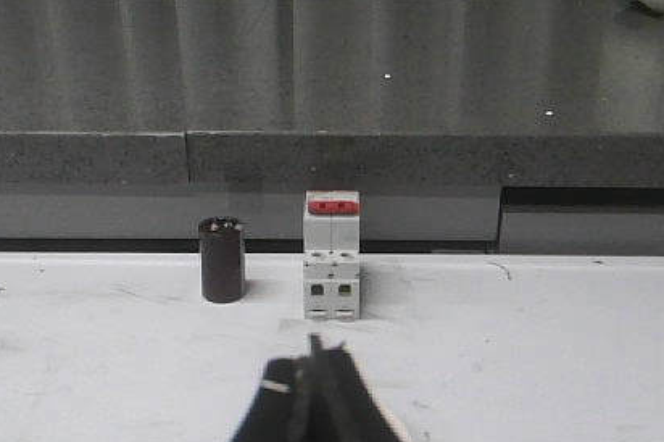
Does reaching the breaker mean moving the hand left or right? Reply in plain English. Right, as far as I can tell.
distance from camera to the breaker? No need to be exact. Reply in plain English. 20 inches or so.
